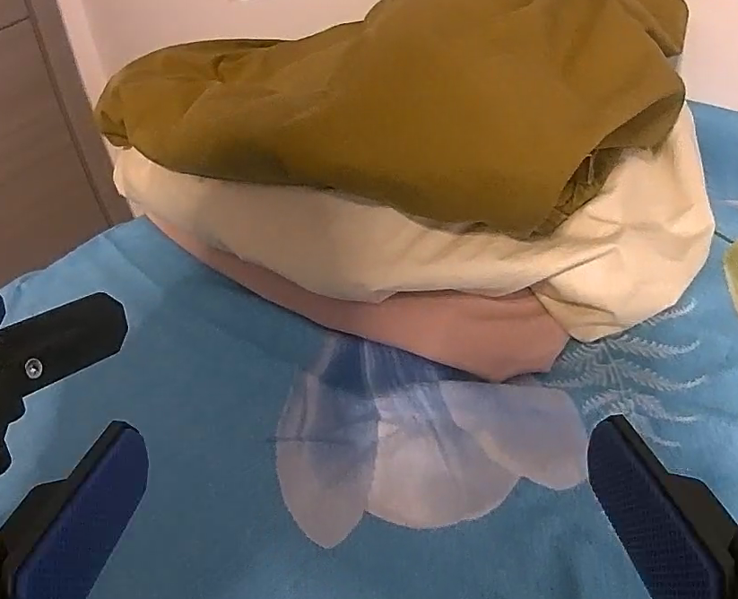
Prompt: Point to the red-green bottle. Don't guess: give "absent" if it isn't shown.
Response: absent

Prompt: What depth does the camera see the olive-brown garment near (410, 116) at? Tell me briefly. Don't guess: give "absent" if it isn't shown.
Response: Along the camera's viewing axis, the olive-brown garment near (410, 116) is 7.6 inches out.

